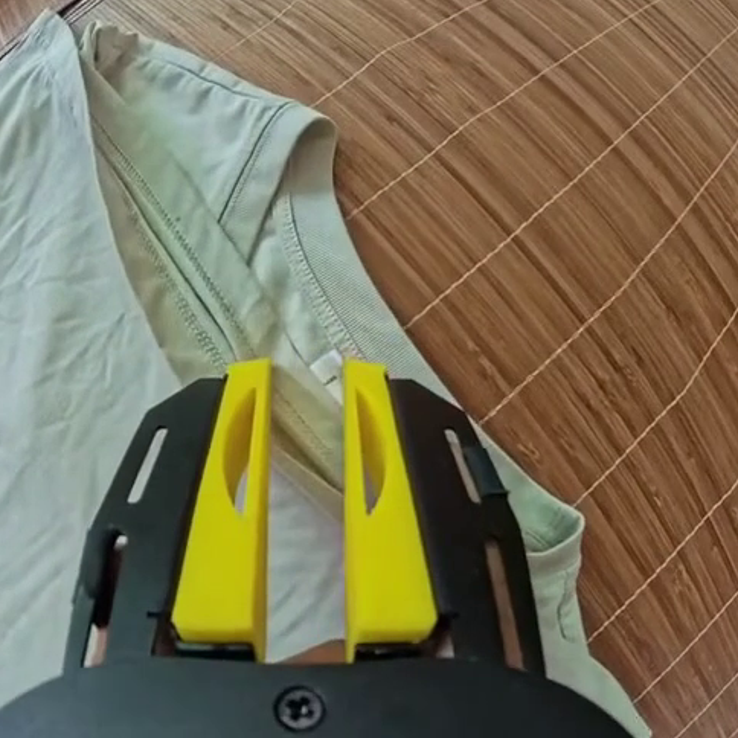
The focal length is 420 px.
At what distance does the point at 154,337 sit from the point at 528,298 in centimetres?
17.2

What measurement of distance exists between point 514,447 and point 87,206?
24.0cm

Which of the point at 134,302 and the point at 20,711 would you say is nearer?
the point at 20,711

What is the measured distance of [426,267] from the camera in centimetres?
18.8

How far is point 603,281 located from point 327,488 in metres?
0.16

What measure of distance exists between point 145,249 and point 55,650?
21.8cm

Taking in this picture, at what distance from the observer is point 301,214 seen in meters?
0.18

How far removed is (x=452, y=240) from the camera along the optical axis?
18.9 centimetres

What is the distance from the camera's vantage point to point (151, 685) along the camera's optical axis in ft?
0.13

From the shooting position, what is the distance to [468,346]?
186 millimetres

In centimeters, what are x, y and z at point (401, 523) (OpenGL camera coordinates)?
(0.7, -2.8, -7.6)

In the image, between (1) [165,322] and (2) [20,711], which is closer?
(2) [20,711]

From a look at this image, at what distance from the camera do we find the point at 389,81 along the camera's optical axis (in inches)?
7.66

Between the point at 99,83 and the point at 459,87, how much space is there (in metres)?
0.20

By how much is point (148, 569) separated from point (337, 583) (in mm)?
128

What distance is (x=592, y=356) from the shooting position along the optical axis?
18.8 cm

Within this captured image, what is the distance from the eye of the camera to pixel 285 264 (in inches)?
7.17

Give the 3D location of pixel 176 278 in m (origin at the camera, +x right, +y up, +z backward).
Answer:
(-0.087, 0.043, -0.179)

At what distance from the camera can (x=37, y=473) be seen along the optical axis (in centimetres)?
16.6

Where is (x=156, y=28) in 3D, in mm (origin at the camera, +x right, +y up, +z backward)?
(-123, 215, -194)
